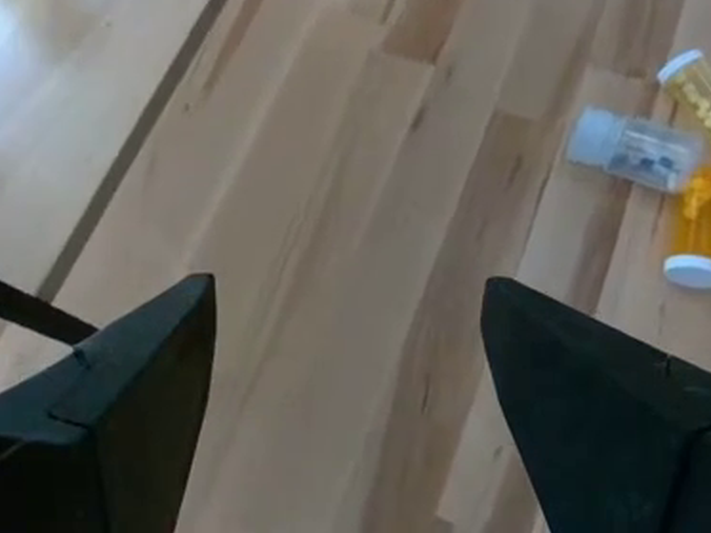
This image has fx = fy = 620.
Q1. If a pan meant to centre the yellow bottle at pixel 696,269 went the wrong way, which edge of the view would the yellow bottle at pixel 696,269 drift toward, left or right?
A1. Right.

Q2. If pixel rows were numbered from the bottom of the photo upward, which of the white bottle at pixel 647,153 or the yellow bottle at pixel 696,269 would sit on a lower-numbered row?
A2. The yellow bottle.

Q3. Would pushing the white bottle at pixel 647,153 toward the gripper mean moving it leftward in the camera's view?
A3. Yes.

